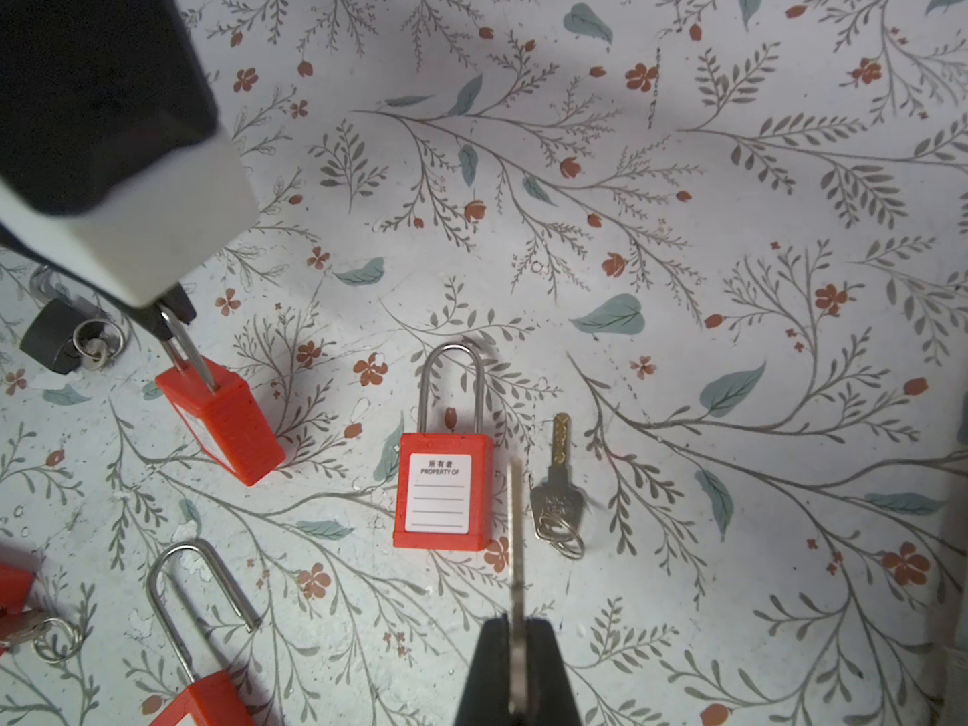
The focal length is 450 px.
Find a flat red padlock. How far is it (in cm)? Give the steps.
Pixel: (443, 500)
Endpoints: (400, 443), (493, 447)
Apparent span = sqrt((493 - 400)**2 + (447 - 443)**2) = 93 px
True span ~ 4.0 cm
Depth = focal length * true span / apparent span = 450 * 4.0 / 93 = 19.4 cm
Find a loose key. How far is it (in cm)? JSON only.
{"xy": [559, 478], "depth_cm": 20.1}
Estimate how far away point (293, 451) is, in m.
0.222
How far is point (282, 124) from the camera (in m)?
0.264
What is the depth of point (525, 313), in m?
0.220
